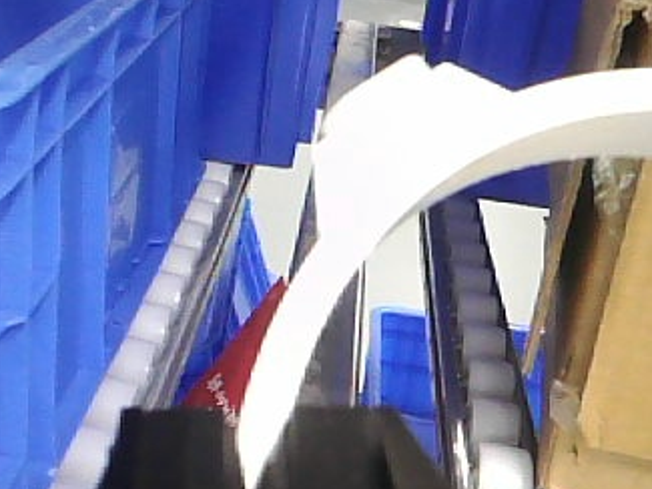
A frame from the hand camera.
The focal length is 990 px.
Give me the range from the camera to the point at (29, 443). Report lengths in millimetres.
Close to 327 millimetres.

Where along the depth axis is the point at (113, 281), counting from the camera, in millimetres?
445 millimetres from the camera.

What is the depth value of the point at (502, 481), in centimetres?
About 41.8 centimetres from the camera.

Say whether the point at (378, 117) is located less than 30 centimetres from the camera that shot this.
yep

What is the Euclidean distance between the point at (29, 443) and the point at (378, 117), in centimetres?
My estimate is 21.5 centimetres.

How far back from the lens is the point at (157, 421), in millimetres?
I'd estimate 106 millimetres.

